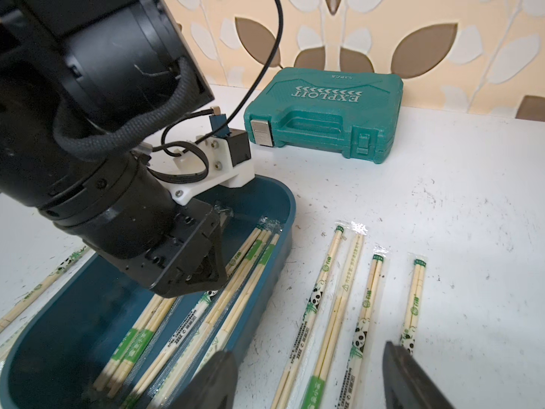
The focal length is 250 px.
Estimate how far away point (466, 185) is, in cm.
35.6
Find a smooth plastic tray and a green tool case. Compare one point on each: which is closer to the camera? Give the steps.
Smooth plastic tray: at (64, 347), depth: about 22.2 cm
Green tool case: at (325, 110), depth: about 40.5 cm
Comparison: 22.2 < 40.5
Answer: smooth plastic tray
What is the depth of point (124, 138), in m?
0.125
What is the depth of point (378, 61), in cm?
49.5
